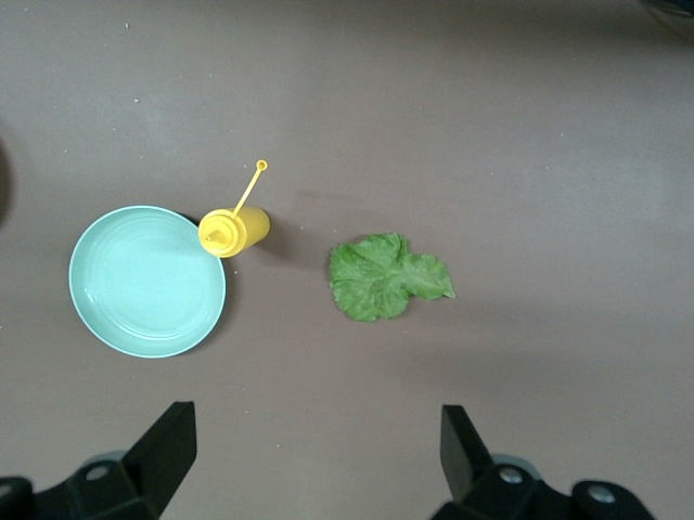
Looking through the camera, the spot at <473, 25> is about 52 centimetres away.
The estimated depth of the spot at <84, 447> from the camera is 59 centimetres.
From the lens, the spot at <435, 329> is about 57 centimetres away.
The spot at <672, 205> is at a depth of 55 centimetres.
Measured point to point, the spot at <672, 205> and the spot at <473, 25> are 35 centimetres apart.
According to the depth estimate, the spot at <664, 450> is 61 centimetres from the camera.
